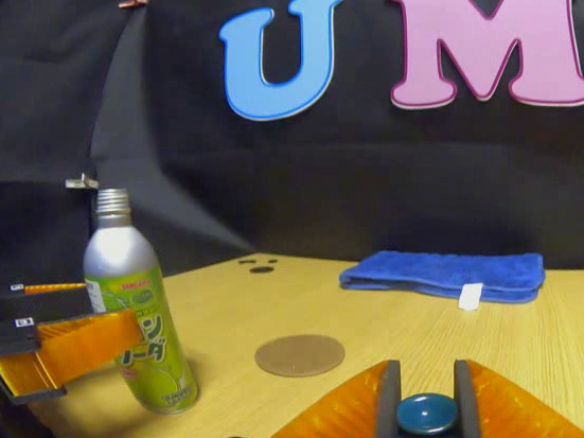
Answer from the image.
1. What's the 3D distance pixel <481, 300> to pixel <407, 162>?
The distance separating pixel <481, 300> and pixel <407, 162> is roughly 0.324 metres.
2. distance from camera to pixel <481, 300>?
The camera is separated from pixel <481, 300> by 0.446 metres.
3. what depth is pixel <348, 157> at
In camera coordinates, pixel <348, 157> has a depth of 0.669 metres.
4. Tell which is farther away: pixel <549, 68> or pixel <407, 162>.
Out of pixel <549, 68> and pixel <407, 162>, the one further from the camera is pixel <407, 162>.
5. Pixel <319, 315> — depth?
Pixel <319, 315> has a depth from the camera of 0.472 metres.
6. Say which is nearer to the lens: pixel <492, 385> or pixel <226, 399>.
Of pixel <226, 399> and pixel <492, 385>, the one nearer the lens is pixel <492, 385>.
